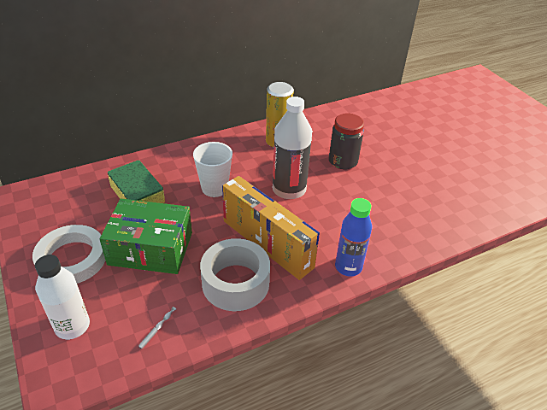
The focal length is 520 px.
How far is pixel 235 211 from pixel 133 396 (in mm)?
335

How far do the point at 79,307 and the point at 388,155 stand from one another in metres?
0.69

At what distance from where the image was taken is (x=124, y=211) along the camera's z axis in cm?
86.7

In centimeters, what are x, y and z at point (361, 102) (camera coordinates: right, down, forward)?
(21.2, -24.9, 126.0)

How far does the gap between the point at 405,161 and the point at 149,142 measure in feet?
2.38

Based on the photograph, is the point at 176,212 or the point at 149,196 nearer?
the point at 176,212

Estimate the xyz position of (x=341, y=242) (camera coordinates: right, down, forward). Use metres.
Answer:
(0.108, 0.059, 0.831)

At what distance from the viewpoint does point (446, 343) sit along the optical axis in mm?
1544

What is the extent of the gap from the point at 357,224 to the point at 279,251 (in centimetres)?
14.4

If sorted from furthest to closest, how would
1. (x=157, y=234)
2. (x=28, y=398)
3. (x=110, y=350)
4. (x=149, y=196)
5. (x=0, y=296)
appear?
(x=0, y=296) > (x=149, y=196) > (x=157, y=234) > (x=110, y=350) > (x=28, y=398)

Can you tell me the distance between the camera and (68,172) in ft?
3.39

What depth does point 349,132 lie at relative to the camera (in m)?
1.00

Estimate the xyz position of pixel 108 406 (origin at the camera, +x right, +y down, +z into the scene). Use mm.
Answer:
(-225, 275, 712)

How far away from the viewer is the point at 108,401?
0.70 metres

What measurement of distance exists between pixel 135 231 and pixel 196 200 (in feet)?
0.59

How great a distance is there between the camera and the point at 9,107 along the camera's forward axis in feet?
3.99

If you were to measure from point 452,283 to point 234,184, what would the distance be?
3.572ft

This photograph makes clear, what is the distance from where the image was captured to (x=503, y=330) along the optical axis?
62.40 inches

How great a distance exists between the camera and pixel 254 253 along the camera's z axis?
83.5 cm

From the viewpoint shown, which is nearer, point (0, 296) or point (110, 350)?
point (110, 350)

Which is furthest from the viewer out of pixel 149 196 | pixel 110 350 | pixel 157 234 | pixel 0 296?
pixel 0 296

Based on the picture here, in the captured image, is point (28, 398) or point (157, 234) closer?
point (28, 398)

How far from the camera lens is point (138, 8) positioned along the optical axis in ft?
3.96
